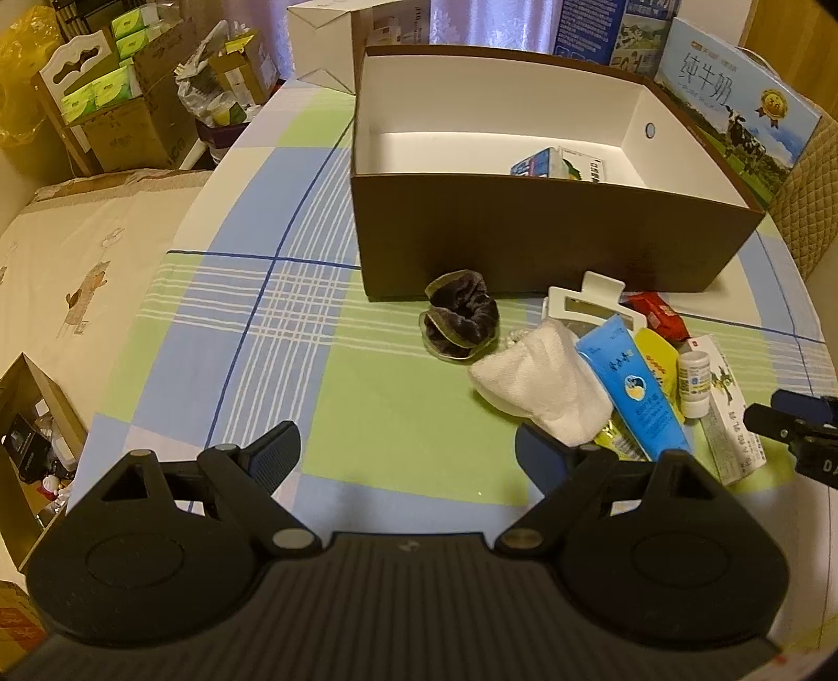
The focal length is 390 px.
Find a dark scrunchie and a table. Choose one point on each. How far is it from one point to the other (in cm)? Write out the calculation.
Dark scrunchie: at (461, 319), depth ≈ 26.3 cm
Table: at (366, 398), depth ≈ 26.9 cm
Difference in the image plane ≈ 8.4 cm
Depth difference = 26.9 − 26.3 = 0.6 cm
Straight-line distance = √(difference in the image plane² + depth difference²) = √(8.4² + 0.6²) = 8.4 cm
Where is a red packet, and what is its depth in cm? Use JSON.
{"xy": [657, 314], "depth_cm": 28.4}
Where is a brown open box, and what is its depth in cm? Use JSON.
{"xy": [524, 246], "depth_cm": 26.2}
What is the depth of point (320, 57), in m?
0.460
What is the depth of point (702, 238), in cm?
25.1
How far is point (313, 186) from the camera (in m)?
0.382
